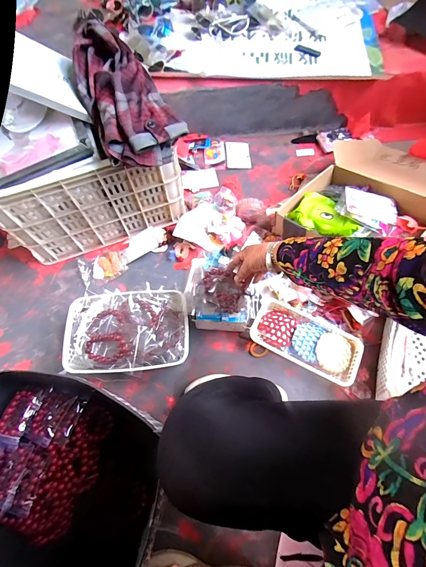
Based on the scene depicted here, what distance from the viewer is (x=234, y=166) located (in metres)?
1.077

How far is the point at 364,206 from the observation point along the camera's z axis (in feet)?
2.573

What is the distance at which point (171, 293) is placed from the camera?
2.459 ft

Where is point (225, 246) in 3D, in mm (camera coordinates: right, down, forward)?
(39, -115, 893)

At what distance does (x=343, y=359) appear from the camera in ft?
2.378

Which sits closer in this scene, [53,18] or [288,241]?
[288,241]

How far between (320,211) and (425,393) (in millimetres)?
690

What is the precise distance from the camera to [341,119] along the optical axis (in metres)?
1.109

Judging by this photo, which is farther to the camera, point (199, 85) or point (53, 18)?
point (53, 18)

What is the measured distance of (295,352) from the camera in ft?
2.380

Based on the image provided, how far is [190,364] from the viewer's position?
30.18 inches

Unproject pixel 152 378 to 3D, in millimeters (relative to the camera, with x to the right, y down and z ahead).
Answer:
(-156, 248, 743)

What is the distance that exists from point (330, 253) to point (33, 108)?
751mm

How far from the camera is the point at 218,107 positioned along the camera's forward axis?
1008 millimetres

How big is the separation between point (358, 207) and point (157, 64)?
84.6 centimetres

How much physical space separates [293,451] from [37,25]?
1.656 m

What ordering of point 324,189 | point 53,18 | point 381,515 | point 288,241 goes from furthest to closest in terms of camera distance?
point 53,18 > point 324,189 > point 288,241 > point 381,515

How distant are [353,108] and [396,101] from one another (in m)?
0.145

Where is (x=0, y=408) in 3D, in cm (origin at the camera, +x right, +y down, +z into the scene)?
(-46.4, 27.4, 62.2)

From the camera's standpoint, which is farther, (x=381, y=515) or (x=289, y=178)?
(x=289, y=178)

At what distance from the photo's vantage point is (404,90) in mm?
1017

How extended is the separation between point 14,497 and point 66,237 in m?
0.637

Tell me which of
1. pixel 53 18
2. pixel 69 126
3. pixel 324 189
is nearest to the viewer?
pixel 69 126
